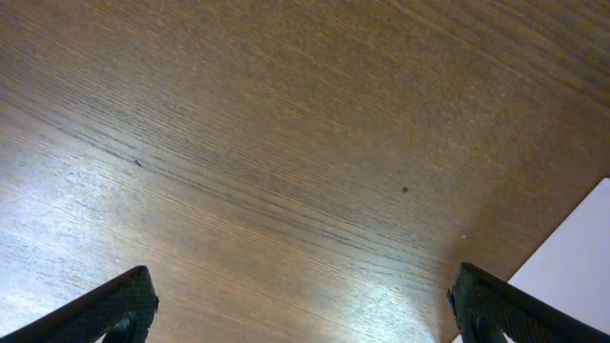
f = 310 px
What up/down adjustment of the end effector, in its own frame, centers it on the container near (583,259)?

down by 85 millimetres

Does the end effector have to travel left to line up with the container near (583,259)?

no

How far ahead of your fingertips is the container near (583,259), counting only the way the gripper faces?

104 millimetres

